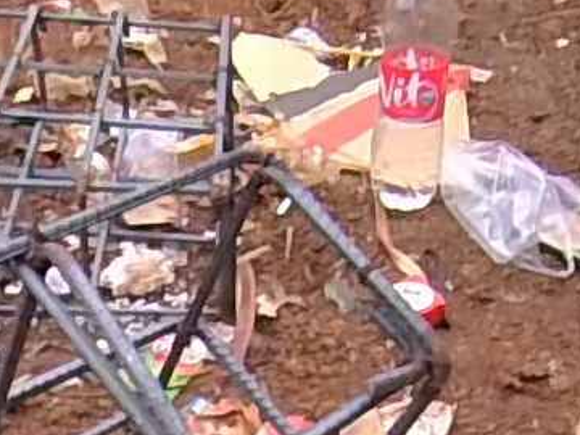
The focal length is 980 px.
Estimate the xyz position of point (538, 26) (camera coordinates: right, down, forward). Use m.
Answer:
(0.446, -0.342, 1.736)

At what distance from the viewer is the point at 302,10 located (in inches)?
67.17

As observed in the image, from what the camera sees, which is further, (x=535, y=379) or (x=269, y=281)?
(x=269, y=281)

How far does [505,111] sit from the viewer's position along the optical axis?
147.0 centimetres

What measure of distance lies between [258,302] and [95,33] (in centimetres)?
60.9

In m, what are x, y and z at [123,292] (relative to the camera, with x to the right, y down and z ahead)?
(-0.175, 0.079, 1.051)

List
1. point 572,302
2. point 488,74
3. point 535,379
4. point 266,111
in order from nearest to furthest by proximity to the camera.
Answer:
point 535,379 → point 572,302 → point 266,111 → point 488,74

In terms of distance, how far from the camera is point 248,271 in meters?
1.084

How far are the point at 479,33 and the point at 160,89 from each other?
0.627 m

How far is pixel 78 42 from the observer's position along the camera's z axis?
146.3cm

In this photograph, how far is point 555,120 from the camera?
56.94 inches

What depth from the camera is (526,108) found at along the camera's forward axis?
147.8cm

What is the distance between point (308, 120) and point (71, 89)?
325 mm

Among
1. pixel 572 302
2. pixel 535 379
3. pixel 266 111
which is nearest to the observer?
pixel 535 379

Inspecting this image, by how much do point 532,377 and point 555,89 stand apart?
0.685 meters

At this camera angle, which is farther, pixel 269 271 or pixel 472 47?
pixel 472 47

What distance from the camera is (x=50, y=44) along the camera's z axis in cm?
147.2

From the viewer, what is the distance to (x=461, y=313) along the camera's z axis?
105.3cm

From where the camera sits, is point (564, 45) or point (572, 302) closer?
point (572, 302)

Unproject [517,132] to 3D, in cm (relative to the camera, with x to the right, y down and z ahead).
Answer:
(33.2, -12.3, 141.7)

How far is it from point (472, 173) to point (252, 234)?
11.77 inches

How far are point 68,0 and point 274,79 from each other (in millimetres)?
391

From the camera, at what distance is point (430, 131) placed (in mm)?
1178
